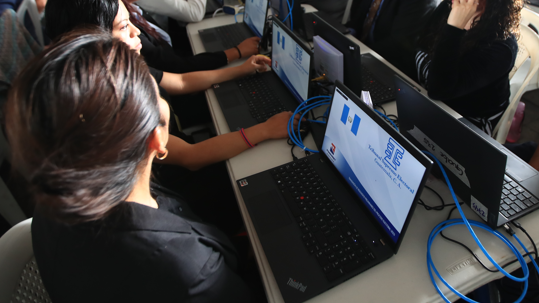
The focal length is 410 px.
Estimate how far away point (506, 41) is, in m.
1.170
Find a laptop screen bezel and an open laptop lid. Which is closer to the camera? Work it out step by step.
Laptop screen bezel: at (404, 144), depth ≈ 68.8 cm
Open laptop lid: at (374, 163), depth ≈ 77.6 cm
Comparison: 68.8 < 77.6
Closer: laptop screen bezel
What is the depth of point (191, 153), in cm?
103.2
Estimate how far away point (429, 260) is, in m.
0.753
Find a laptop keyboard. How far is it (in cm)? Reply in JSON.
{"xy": [321, 221], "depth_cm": 82.9}
